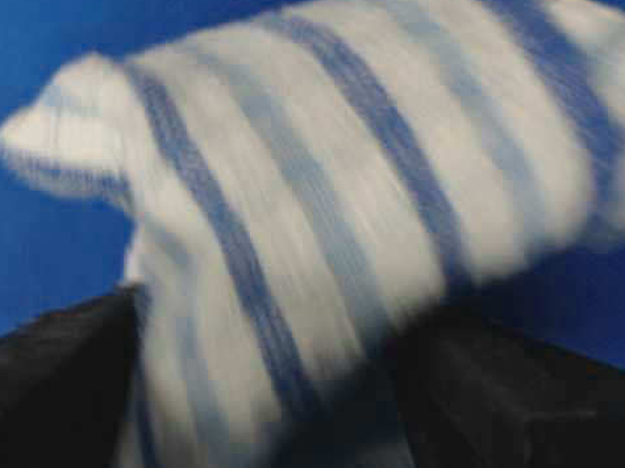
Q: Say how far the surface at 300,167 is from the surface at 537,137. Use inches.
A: A straight line from the surface at 300,167 to the surface at 537,137 would be 1.3 in long.
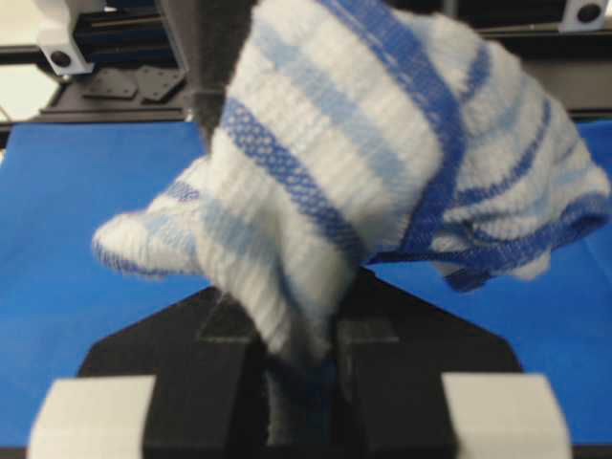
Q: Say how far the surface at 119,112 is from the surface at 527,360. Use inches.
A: A straight line from the surface at 119,112 to the surface at 527,360 would be 20.5 in long.
